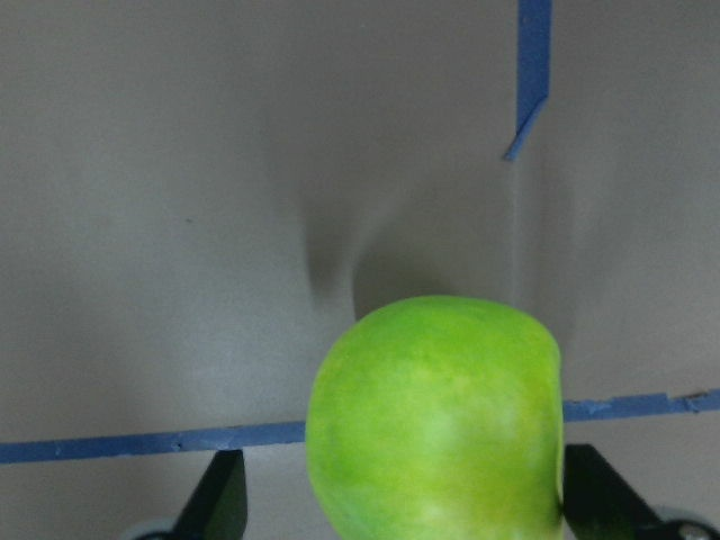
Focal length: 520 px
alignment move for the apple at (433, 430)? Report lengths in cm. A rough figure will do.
Right: 1 cm, up: 2 cm
